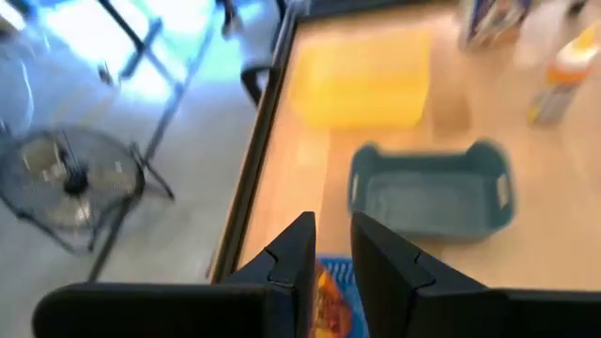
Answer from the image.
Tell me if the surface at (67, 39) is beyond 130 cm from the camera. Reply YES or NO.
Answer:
YES.
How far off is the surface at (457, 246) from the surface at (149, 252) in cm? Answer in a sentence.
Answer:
Going straight from the surface at (149, 252) to the surface at (457, 246) covers 151.1 cm.
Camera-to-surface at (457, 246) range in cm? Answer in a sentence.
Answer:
The depth of the surface at (457, 246) is 32.4 cm.
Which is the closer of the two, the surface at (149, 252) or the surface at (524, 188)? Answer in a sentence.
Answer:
Depth-wise, of the surface at (149, 252) and the surface at (524, 188), the nearer is the surface at (524, 188).
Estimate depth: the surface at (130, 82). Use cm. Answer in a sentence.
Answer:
Along the camera's viewing axis, the surface at (130, 82) is 240.4 cm out.
